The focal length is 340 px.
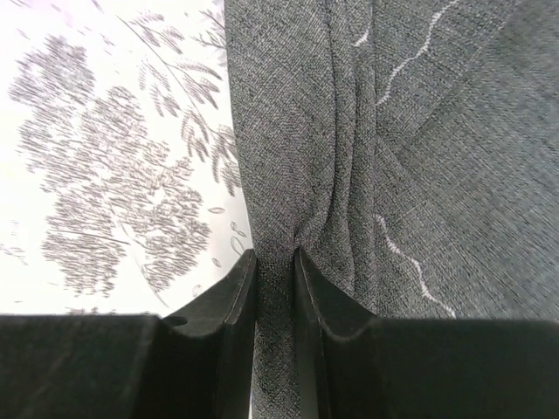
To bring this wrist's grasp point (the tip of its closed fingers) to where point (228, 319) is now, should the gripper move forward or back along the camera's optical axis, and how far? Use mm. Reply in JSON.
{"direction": "back", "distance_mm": 73}

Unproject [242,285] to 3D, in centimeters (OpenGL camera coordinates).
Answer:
(-1.1, -2.1, -10.1)

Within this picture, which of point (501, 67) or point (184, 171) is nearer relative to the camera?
point (501, 67)

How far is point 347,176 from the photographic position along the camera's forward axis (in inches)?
5.55

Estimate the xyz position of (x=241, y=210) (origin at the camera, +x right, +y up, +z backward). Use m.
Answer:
(-0.018, 0.001, -0.163)

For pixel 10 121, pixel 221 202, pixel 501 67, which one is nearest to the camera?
pixel 501 67

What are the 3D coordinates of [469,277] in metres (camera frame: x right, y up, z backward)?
(0.077, -0.026, -0.138)

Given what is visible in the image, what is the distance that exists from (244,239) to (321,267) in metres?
0.041

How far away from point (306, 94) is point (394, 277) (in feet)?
0.273

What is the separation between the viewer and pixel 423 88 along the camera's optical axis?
0.450ft

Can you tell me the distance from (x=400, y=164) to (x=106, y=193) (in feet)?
0.488

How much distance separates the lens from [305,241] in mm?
141

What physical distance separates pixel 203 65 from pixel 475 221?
0.140 m

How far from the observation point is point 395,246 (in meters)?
0.143

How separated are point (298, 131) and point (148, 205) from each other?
88 millimetres

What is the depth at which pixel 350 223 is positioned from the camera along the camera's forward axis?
0.475ft

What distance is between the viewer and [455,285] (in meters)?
0.138

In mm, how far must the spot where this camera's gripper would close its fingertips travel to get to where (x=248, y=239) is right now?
20

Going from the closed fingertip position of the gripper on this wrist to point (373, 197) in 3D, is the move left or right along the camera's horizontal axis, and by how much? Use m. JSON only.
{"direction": "right", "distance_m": 0.040}

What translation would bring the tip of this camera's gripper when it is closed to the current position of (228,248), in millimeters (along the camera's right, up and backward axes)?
(-23, 2, -16)

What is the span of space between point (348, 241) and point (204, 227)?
70 millimetres

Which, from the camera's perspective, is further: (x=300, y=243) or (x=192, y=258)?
(x=192, y=258)

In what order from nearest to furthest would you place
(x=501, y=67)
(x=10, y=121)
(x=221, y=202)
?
(x=501, y=67), (x=221, y=202), (x=10, y=121)

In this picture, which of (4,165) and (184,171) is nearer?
(184,171)

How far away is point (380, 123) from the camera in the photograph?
0.141 metres

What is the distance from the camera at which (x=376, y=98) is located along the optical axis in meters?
0.140

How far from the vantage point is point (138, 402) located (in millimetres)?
30
